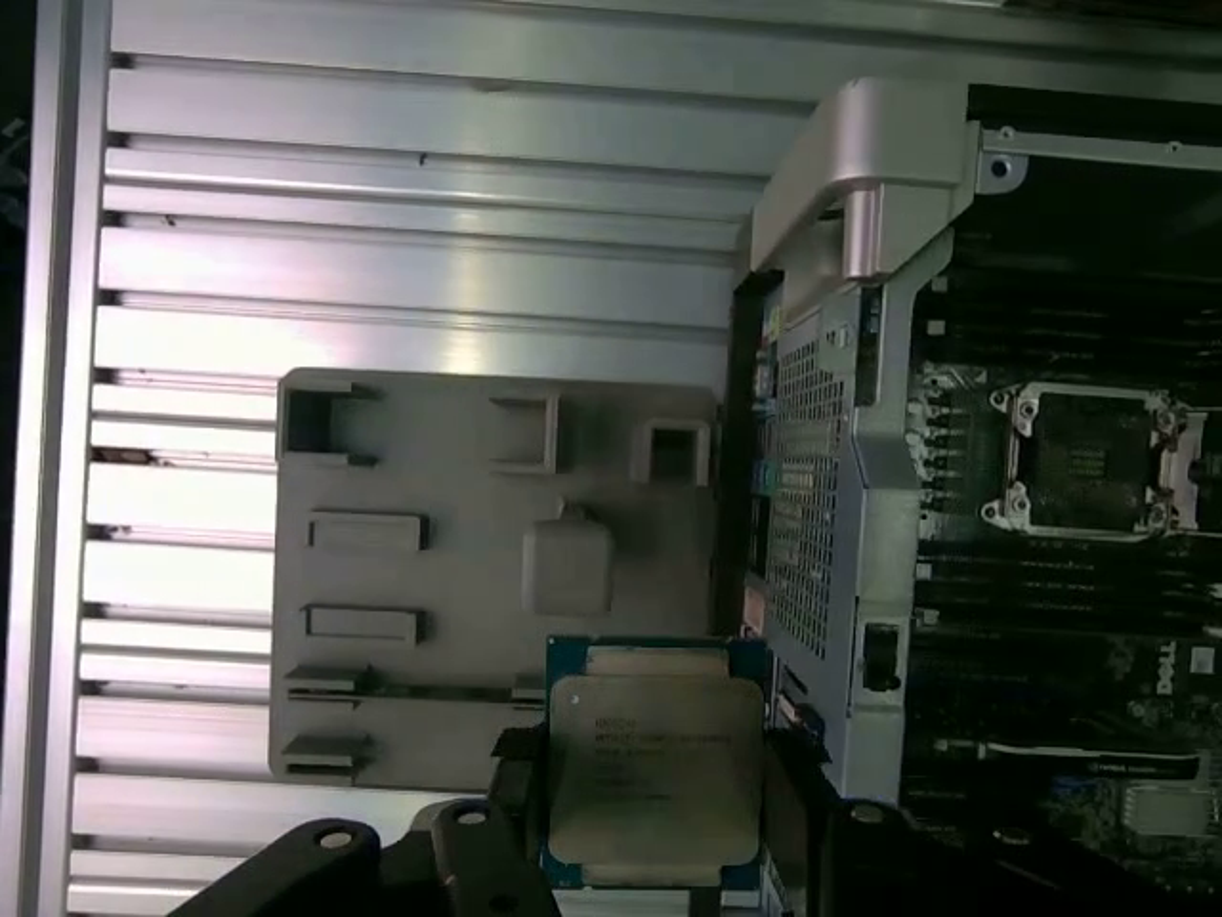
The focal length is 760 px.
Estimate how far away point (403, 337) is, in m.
0.379
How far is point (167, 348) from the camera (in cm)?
37.8
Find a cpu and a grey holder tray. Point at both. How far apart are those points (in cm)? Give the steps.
Cpu: pixel (655, 776), depth: about 14.5 cm
Grey holder tray: pixel (419, 574), depth: about 37.5 cm
Difference in the image plane: about 10.4 cm
Depth difference = 37.5 - 14.5 = 23.0 cm
Straight-line distance = sqrt(difference in the image plane^2 + depth difference^2) = sqrt(10.4^2 + 23.0^2) = 25.2 cm
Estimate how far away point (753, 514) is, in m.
0.362
